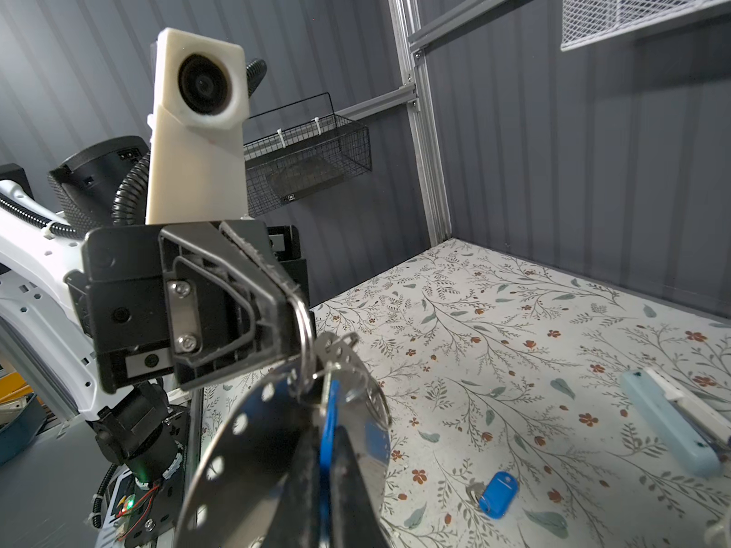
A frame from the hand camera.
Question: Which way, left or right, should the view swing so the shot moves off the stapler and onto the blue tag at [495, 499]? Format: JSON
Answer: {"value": "left"}

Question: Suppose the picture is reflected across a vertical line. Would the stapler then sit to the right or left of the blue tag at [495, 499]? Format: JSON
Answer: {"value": "left"}

